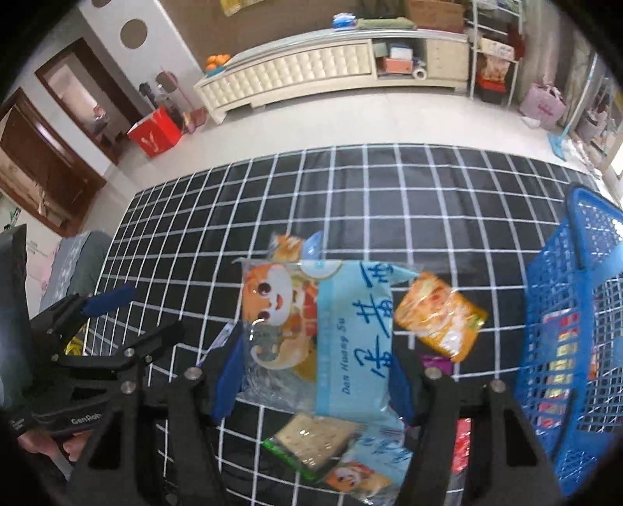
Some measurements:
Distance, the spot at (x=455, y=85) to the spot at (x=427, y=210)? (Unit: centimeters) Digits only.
144.9
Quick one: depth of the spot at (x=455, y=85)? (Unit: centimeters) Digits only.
95.3
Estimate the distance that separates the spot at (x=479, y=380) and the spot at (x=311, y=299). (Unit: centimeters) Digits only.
21.9
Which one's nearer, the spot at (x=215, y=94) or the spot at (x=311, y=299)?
spot at (x=311, y=299)
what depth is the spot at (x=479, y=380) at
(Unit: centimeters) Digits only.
17.9
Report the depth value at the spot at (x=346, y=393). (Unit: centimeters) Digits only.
8.8
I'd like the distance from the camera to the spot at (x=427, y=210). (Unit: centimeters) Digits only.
27.3
